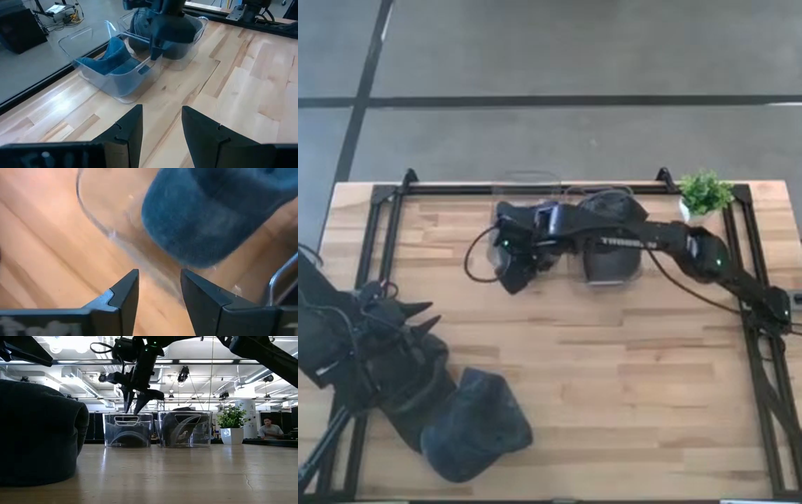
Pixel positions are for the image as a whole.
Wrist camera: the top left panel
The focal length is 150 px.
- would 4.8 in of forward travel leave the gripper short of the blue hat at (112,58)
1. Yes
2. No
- 1
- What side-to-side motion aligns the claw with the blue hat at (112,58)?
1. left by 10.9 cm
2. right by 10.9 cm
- 1
